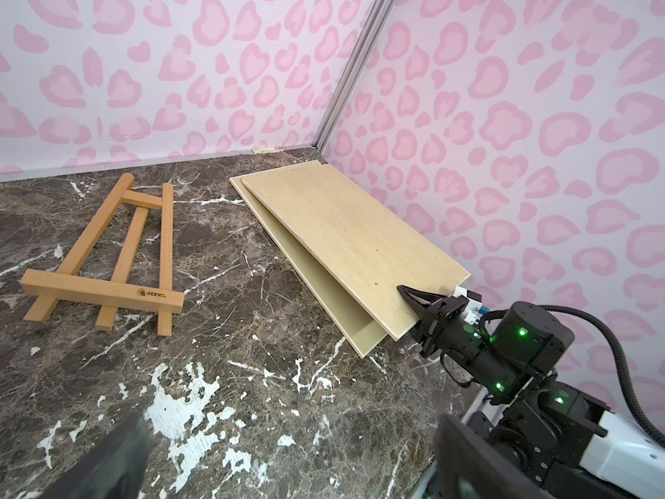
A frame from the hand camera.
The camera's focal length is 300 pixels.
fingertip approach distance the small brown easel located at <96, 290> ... 26.9 cm
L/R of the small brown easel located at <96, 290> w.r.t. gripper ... Left
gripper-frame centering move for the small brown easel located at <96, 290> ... Left by 25.4 cm and down by 12.1 cm
